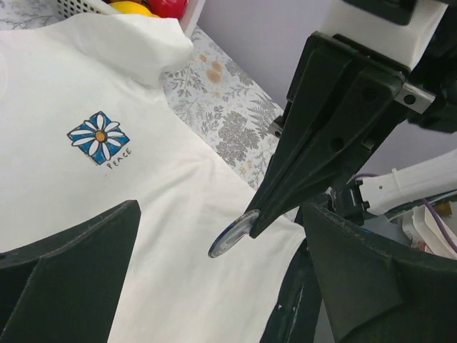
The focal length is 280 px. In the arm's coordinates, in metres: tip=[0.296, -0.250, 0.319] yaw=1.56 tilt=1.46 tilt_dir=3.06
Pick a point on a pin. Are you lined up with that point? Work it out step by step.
Pin: pixel (240, 228)
Where the gripper would land if it went straight down: (103, 288)
Gap right in the image ~ 0.026 m
Gap up in the image ~ 0.000 m
Image right, in the arm's axes = (cos(yaw), sin(yaw)) = (cos(1.56), sin(1.56)) = (0.011, 1.000)
Image up, in the arm's axes = (-sin(yaw), cos(yaw)) = (-1.000, 0.011)
Move = gap right * image right + gap up * image up = 0.026 * (0.011, 1.000) + 0.000 * (-1.000, 0.011) = (0.000, 0.026) m
Goal = tip + move = (0.296, -0.250) + (0.000, 0.026) = (0.296, -0.224) m
Distance to move = sqrt(0.000**2 + 0.026**2) = 0.026 m
Lined up (within 0.02 m)? 0.026 >= 0.02, so no
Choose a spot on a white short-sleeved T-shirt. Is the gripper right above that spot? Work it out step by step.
White short-sleeved T-shirt: pixel (93, 138)
Where the gripper would land if it went straight down: (103, 288)
Gap right in the image ~ -0.067 m
Gap up in the image ~ 0.214 m
Image right, in the arm's axes = (cos(yaw), sin(yaw)) = (cos(1.56), sin(1.56)) = (0.011, 1.000)
Image up, in the arm's axes = (-sin(yaw), cos(yaw)) = (-1.000, 0.011)
Move = gap right * image right + gap up * image up = -0.067 * (0.011, 1.000) + 0.214 * (-1.000, 0.011) = (-0.215, -0.065) m
Goal = tip + move = (0.296, -0.250) + (-0.215, -0.065) = (0.081, -0.315) m
Distance to move = sqrt((-0.215)**2 + (-0.065)**2) = 0.225 m
Lined up (within 0.02 m)? 0.225 >= 0.02, so no
